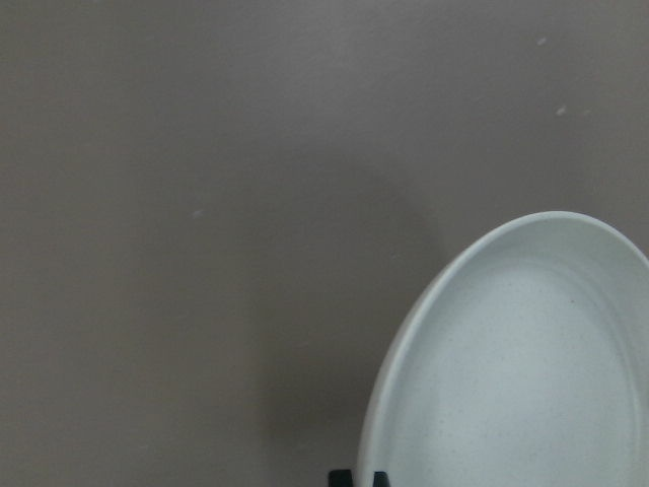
closer to camera (the spot at pixel column 556, row 91 vs the spot at pixel column 338, row 72): spot at pixel column 338, row 72
the spot at pixel column 235, row 424 depth from viewpoint (inches): 9.6
distance camera to the spot at pixel column 106, row 222 (inches): 8.4
the spot at pixel column 615, row 467 observed depth (inches): 9.2
spatial distance the spot at pixel column 504, row 159 to the spot at pixel column 235, row 424 (inches): 9.8
distance camera to the spot at pixel column 86, row 22 (inches): 8.2
